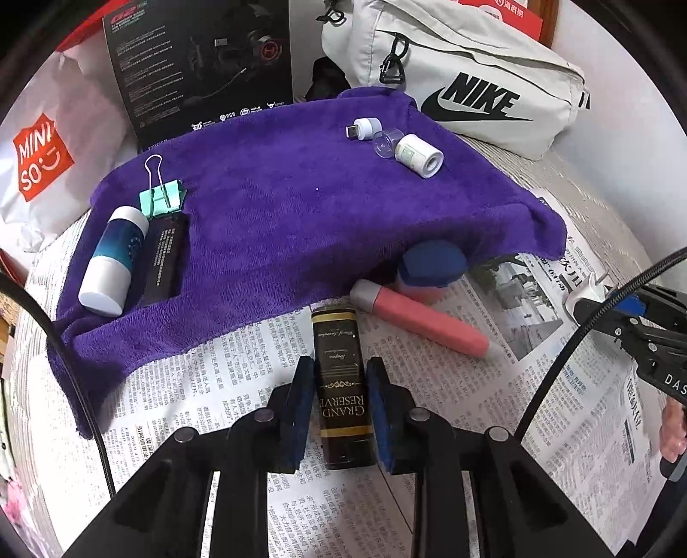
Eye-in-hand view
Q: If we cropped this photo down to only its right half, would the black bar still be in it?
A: no
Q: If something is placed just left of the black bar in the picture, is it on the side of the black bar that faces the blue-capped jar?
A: no
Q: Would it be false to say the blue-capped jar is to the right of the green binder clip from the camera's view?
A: no
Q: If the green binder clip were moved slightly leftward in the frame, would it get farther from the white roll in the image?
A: yes
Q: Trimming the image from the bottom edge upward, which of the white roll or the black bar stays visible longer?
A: the white roll
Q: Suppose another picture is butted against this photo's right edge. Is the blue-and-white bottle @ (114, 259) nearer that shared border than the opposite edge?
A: no
